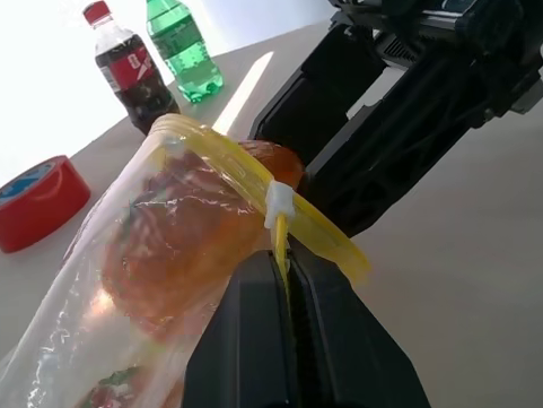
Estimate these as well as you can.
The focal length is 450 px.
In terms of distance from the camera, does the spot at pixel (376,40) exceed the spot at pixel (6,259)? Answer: no
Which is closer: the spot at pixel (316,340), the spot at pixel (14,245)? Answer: spot at pixel (316,340)
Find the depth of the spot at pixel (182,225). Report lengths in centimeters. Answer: 13.3
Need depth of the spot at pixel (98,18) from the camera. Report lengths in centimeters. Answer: 50.4
